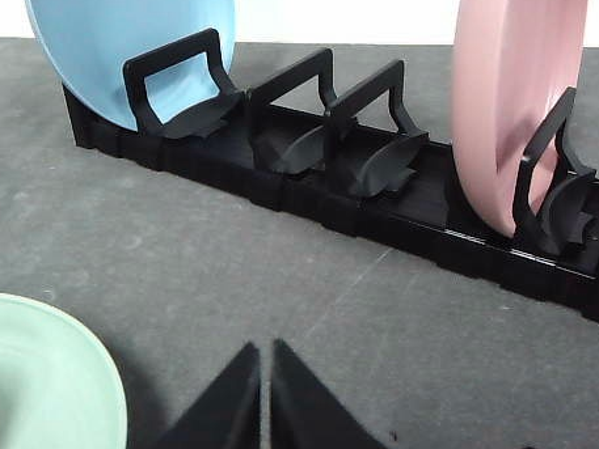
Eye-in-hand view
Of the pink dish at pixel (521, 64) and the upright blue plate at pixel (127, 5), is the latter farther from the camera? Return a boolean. true
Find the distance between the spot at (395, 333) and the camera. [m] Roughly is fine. 0.30 m
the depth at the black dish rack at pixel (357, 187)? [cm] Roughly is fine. 37 cm
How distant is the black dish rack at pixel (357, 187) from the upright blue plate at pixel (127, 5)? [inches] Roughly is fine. 10 in
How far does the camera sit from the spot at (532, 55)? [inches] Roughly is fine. 15 in
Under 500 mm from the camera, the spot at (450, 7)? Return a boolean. false
